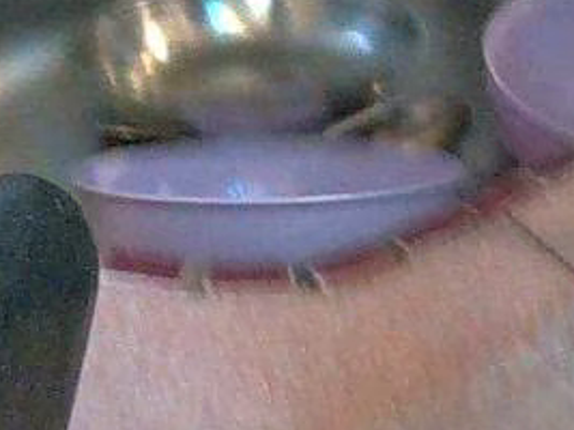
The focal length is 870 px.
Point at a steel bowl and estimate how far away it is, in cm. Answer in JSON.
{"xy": [250, 56], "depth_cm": 48.3}
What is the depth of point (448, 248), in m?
0.186
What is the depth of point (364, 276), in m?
0.179
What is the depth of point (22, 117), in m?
0.415
